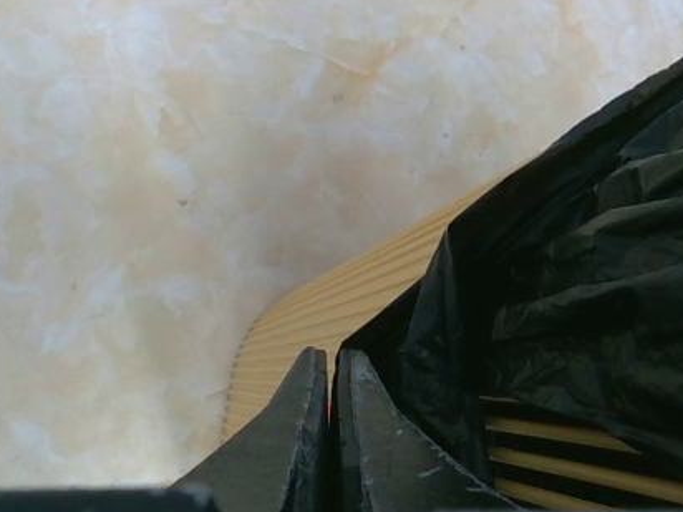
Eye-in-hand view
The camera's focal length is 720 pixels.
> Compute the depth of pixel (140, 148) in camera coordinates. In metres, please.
Approximately 0.338 metres.
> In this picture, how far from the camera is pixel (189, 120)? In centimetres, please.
It's roughly 34.8 centimetres from the lens.
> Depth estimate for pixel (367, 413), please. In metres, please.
Roughly 0.108 metres.
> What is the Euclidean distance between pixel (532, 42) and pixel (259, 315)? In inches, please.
Roughly 9.4 inches in a straight line.
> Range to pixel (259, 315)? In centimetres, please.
It's 34.9 centimetres away.
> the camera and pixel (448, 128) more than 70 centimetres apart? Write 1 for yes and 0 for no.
0
